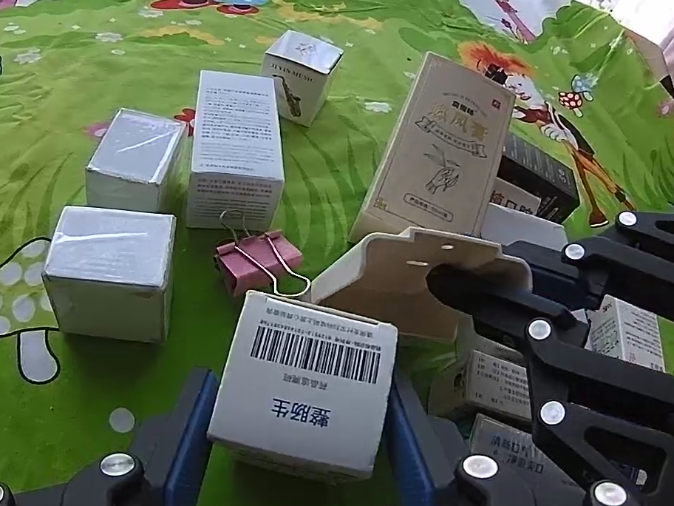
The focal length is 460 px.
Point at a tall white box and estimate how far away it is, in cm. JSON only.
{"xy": [236, 151], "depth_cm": 19.9}
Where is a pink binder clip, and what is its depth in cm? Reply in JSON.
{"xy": [260, 258], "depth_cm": 19.3}
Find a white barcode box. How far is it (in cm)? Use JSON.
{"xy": [304, 384], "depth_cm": 10.4}
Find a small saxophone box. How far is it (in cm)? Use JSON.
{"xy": [302, 77], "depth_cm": 25.1}
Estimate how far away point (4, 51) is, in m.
0.262
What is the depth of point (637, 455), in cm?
8.5
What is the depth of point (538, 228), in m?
0.226
